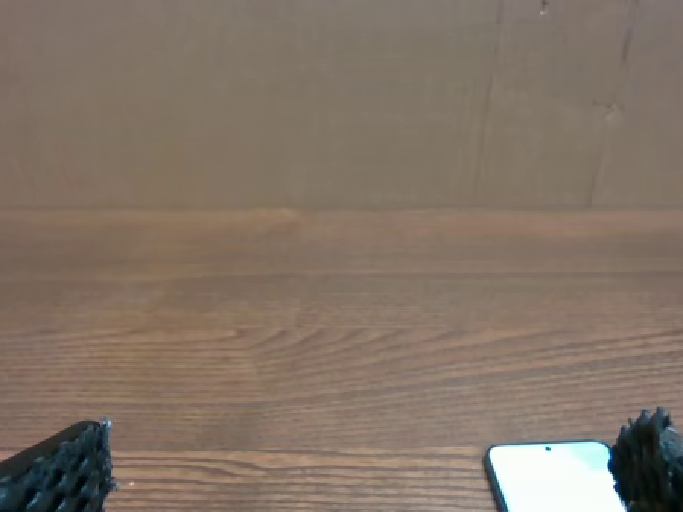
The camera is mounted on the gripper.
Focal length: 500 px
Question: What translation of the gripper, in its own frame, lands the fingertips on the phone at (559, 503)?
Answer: 4.5 inches to the right, then 6.2 inches down, then 4.5 inches forward

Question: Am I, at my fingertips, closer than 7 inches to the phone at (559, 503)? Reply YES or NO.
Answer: NO

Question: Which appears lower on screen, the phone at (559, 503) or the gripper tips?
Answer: the phone at (559, 503)

